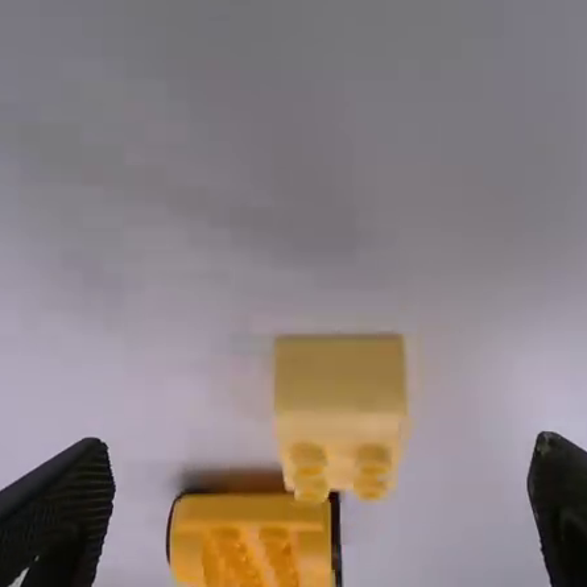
- how far in front of the tool tip is the block at column 342, row 392, along the approach
Answer in m. Digits only.
= 0.026
